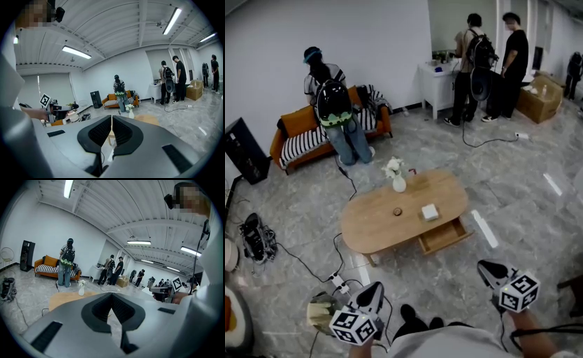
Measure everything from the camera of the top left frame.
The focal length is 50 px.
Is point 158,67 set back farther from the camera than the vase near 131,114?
yes

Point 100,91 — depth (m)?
3.158 metres.

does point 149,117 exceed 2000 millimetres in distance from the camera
no

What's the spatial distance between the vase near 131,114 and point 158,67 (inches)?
Estimated: 106.4 inches.

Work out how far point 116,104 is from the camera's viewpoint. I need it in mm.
The camera is 2281 millimetres from point 116,104.

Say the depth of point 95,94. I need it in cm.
295.0 centimetres or so.

